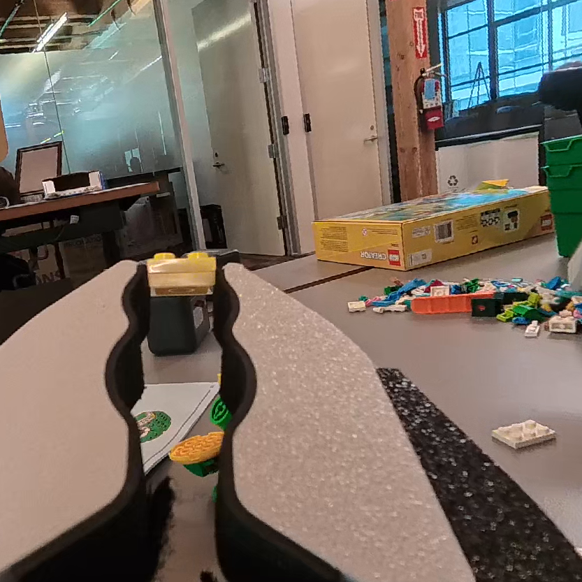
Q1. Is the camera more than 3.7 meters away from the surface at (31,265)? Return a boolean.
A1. false

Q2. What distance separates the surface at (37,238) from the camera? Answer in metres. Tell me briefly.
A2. Approximately 1.7 meters.

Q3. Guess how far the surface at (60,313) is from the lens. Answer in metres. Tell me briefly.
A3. Close to 0.1 meters.

